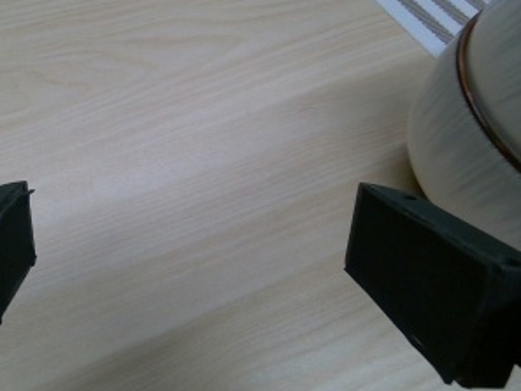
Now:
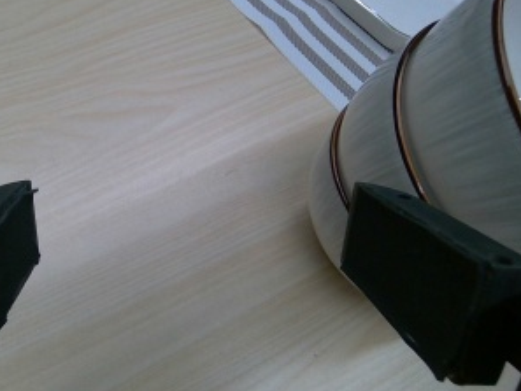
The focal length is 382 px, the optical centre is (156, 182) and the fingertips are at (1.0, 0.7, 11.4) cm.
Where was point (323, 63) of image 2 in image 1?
[411, 1]
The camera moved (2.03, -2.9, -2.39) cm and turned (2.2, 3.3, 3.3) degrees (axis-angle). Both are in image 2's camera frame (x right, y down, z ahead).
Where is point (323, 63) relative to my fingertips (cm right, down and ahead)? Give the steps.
Match in image 1: (411, 1)
Lens distortion: small
Without the rotation = (411, 1) rotated by (-2.2, -3.3, -3.3) degrees = (367, 12)
Shift in y = 12 - 63 = -51 px
Pixels from centre = 12 - 182 = -170 px
Depth = (focal length * move down - pixels from centre * move ahead) / shift = (382 * (-2.9) - (-170) * (-2.39)) / (-51) = (-1107.8 - 406.3) / (-51) = -1514.1 / (-51) = 29.7 cm
Right of the camera ≈ 13.2 cm
Down from the camera ≈ -9.3 cm
Offset = (right, down, depth) - fingertips = (13.2, -9.3, 29.7) - (1.0, 0.7, 11.4) = (12.2, -10.0, 18.3) cm
Between the fingers? no
